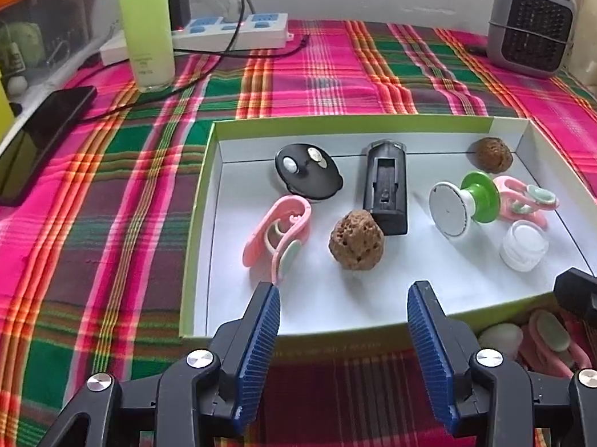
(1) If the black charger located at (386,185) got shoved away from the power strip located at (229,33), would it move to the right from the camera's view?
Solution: yes
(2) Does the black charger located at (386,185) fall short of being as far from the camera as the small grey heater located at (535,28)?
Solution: yes
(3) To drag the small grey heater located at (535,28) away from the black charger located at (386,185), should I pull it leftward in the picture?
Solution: no
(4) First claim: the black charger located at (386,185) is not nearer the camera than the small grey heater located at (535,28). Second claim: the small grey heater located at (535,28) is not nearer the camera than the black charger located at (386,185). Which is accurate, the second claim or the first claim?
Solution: the second claim
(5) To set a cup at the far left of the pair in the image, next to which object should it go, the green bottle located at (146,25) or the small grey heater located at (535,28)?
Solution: the green bottle
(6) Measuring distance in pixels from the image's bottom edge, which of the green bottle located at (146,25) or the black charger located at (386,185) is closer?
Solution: the black charger
